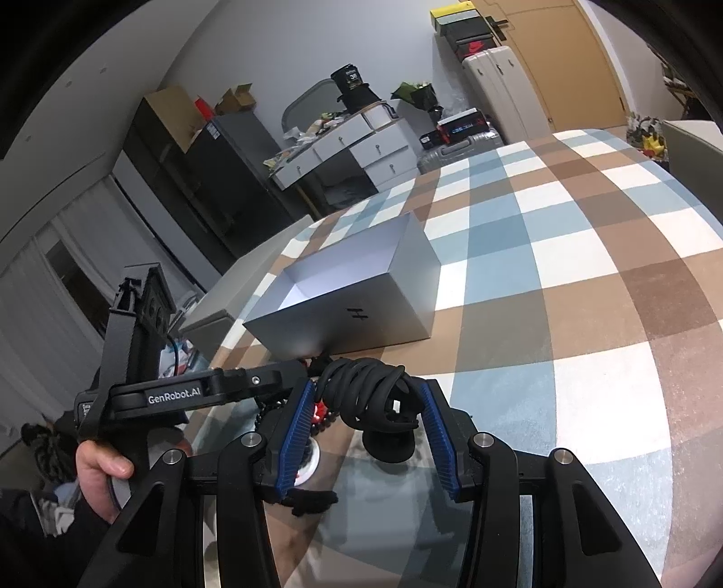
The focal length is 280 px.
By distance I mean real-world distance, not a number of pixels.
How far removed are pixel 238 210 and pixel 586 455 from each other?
2.421 m

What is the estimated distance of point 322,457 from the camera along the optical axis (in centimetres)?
17.4

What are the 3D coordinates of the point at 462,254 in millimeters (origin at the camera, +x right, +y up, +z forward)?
(91, 58, 258)

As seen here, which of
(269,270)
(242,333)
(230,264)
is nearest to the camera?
(242,333)

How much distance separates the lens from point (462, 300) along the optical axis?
212 mm

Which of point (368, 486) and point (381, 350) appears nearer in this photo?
point (368, 486)

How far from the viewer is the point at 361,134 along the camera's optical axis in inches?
55.02

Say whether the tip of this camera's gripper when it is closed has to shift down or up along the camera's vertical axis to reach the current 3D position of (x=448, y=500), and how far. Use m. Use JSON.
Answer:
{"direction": "down", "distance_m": 0.056}

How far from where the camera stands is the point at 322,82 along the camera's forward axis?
4.866 ft

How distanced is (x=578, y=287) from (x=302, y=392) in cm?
18.2

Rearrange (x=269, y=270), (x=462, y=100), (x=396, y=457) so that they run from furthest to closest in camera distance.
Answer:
(x=462, y=100) → (x=269, y=270) → (x=396, y=457)

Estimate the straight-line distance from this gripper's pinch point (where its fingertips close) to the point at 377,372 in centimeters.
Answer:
2.6

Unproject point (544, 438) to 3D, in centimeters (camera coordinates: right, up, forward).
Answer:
(8.5, -6.1, 10.6)

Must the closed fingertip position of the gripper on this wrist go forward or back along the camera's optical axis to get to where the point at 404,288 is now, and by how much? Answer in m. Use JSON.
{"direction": "forward", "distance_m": 0.055}

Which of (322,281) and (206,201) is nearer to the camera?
(322,281)

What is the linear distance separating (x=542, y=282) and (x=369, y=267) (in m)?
0.173

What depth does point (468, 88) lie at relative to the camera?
1348mm

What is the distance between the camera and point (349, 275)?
0.307 metres

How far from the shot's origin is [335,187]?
196.4 cm

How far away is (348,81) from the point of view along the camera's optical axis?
120.3 centimetres

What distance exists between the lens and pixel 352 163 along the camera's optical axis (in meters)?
1.934

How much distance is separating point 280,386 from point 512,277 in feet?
0.619

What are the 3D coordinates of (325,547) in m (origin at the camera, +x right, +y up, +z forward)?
(-0.025, -0.136, 0.118)

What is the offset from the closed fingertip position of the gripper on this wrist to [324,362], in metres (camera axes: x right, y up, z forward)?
(-0.040, -0.006, 0.108)

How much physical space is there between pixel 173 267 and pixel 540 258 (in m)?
3.550

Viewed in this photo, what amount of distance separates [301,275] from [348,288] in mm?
157
